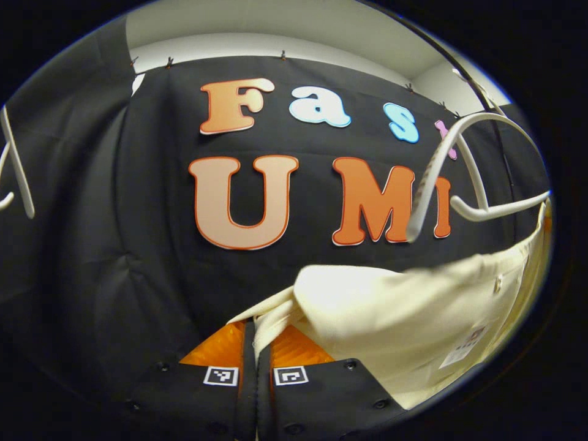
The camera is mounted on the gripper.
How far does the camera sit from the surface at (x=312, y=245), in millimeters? 614 millimeters
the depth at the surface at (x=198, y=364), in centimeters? 6.3 centimeters
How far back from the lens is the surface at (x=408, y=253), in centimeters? 65.5 centimeters
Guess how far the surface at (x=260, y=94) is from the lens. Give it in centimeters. 59.1 centimeters
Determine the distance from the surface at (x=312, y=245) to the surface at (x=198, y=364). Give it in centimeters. 56.0 centimeters
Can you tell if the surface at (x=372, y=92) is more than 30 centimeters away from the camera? yes
